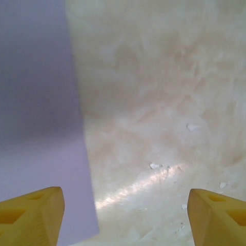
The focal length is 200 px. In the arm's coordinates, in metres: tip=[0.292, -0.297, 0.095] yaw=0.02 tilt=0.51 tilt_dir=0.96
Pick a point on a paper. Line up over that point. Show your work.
Paper: pixel (20, 113)
Going straight down, the gripper lands at: (95, 160)
Offset right in the picture ≈ -0.056 m
Offset up in the picture ≈ 0.040 m
Picture right, in the arm's axes = (cos(yaw), sin(yaw)) = (cos(0.02), sin(0.02)) = (1.000, 0.020)
Picture up, in the arm's axes = (-sin(yaw), cos(yaw)) = (-0.020, 1.000)
Move = offset right * picture right + offset up * picture up = -0.056 * (1.000, 0.020) + 0.040 * (-0.020, 1.000) = (-0.057, 0.039) m
Target = tip + move = (0.292, -0.297) + (-0.057, 0.039) = (0.235, -0.258) m
Length of the move = sqrt((-0.057)^2 + 0.039^2) = 0.069 m
Already lined up (within 0.02 m)? 0.069 >= 0.02, so no
